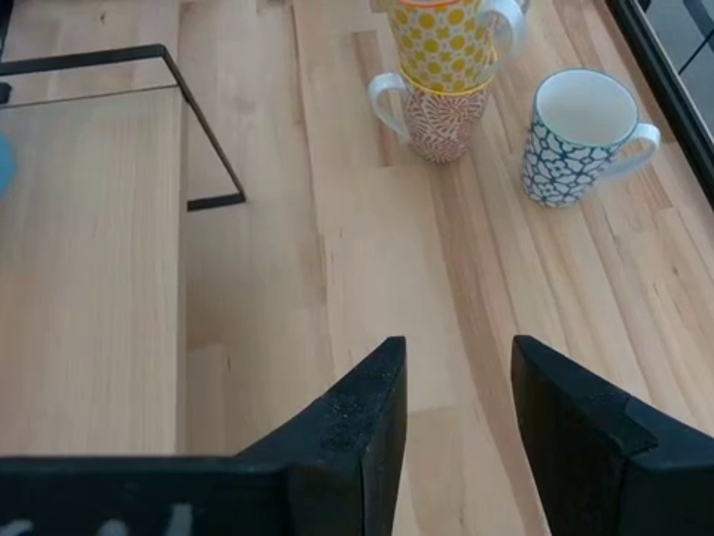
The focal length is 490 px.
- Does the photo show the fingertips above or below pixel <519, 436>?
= above
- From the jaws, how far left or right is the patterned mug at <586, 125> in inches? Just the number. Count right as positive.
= 5.2
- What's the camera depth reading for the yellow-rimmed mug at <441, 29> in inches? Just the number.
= 13.7
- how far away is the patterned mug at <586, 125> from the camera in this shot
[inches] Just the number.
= 16.3
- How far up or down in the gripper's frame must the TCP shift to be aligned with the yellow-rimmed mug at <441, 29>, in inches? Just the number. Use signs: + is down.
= -3.9
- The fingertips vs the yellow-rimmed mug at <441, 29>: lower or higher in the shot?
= lower
